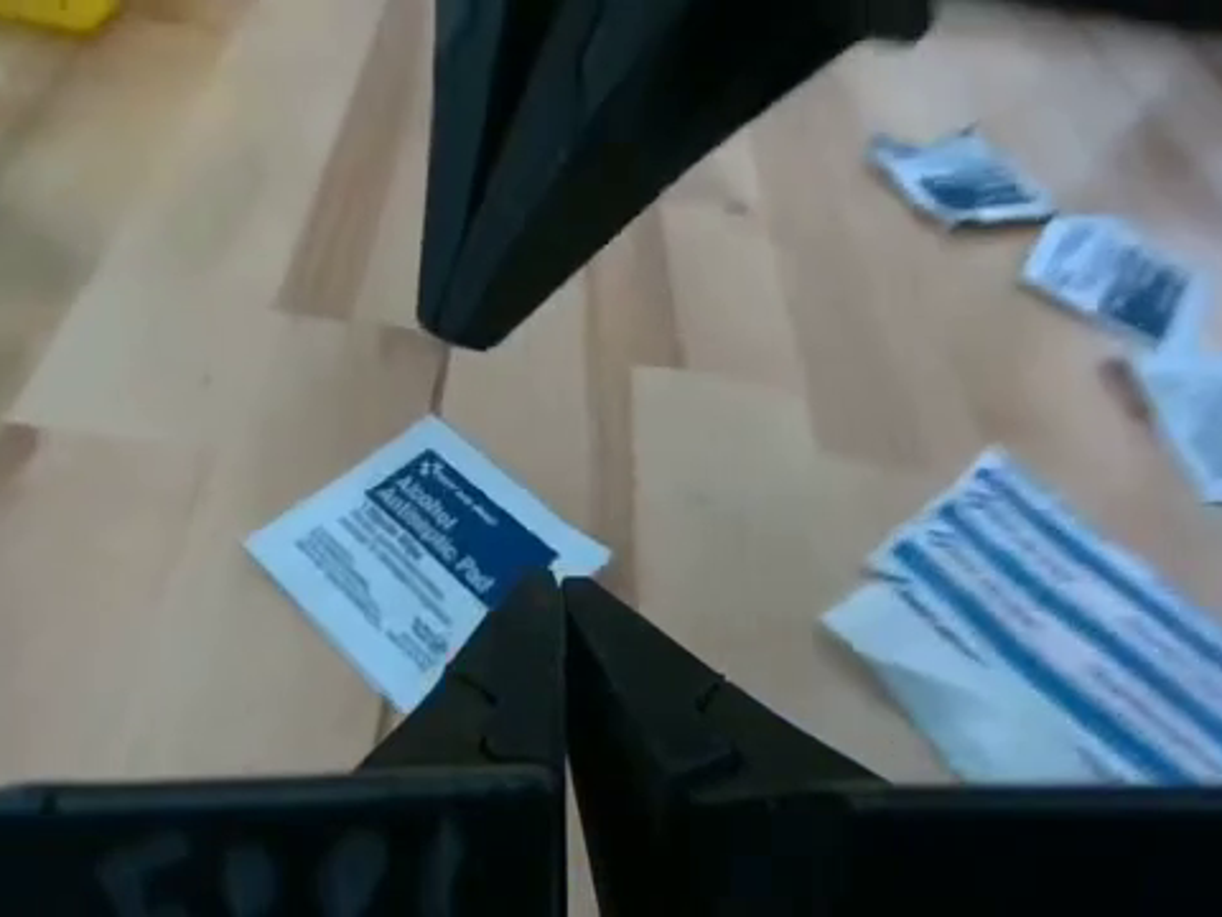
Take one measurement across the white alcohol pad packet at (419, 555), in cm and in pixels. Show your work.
True span ≈ 5.0 cm
Edges: (321, 629), (517, 483)
Span in pixels = √((517 - 321)² + (629 - 483)²) = 244 px
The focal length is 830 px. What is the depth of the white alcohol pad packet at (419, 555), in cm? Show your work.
Depth = focal length · true span / span in pixels = 830 · 5.0 / 244 = 17.0 cm
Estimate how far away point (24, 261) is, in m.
0.196
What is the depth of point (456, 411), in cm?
18.5
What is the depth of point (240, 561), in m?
0.155
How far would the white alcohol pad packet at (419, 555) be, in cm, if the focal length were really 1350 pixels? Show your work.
Depth = focal length · true span / span in pixels = 1350 · 5.0 / 244 = 27.7 cm
